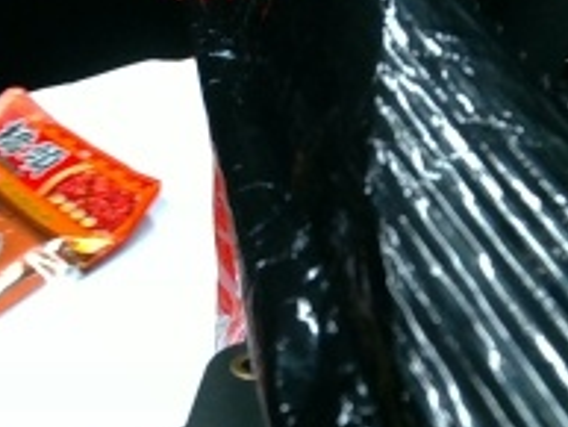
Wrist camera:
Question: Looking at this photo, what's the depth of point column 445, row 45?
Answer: Maybe 0.071 m.

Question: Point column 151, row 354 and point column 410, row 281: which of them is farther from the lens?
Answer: Point column 151, row 354 is farther.

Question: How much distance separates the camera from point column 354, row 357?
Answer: That's 0.062 m.

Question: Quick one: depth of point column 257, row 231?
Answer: It's roughly 0.074 m from the lens.

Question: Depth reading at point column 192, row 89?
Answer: About 0.604 m.

